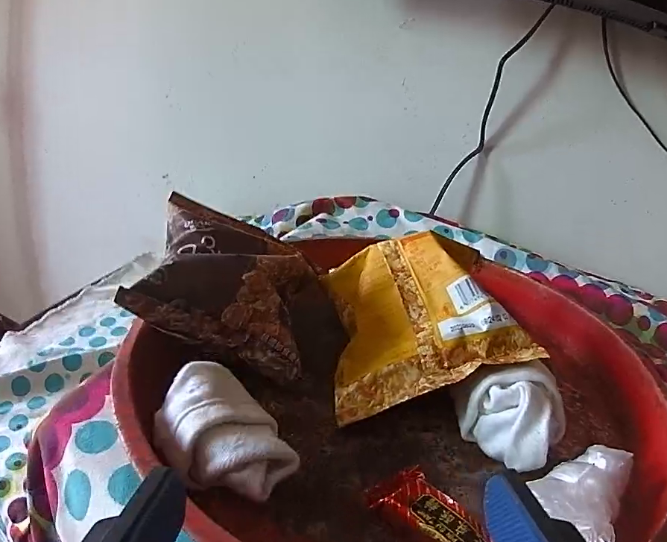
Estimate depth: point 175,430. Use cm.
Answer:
Roughly 17.1cm.
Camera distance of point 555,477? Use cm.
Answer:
It's about 16.5cm away.
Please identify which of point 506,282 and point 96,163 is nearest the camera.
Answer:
Going with point 506,282.
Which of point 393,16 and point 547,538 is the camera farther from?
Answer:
Point 393,16 is more distant.
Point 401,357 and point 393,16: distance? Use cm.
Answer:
Roughly 46.1cm.
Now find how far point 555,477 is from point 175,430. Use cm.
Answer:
Roughly 16.3cm.
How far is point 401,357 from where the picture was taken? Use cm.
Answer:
24.7cm, roughly.
